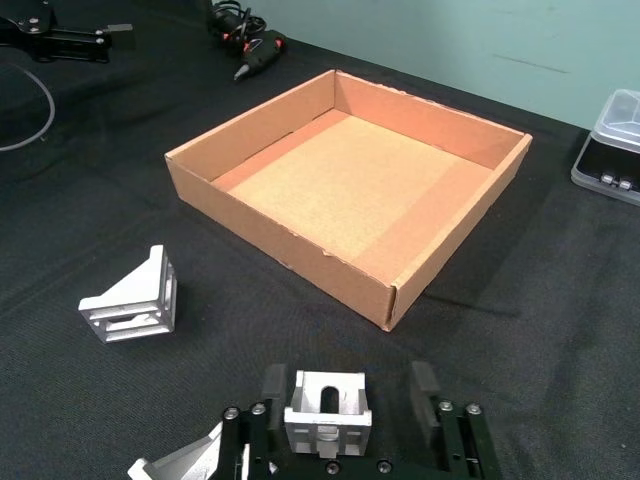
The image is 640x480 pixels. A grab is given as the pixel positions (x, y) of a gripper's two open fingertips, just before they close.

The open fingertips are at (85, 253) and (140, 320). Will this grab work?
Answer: No

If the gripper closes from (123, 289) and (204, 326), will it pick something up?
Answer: Yes

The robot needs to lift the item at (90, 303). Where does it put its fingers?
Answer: [[75, 337], [196, 275]]

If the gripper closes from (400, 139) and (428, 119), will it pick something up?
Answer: Yes

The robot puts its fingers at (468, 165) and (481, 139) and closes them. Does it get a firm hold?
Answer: No

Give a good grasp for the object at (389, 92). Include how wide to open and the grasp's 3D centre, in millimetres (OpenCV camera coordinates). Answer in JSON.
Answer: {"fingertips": [[438, 219], [486, 248]], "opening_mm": 38, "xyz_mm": [98, -5, 270]}

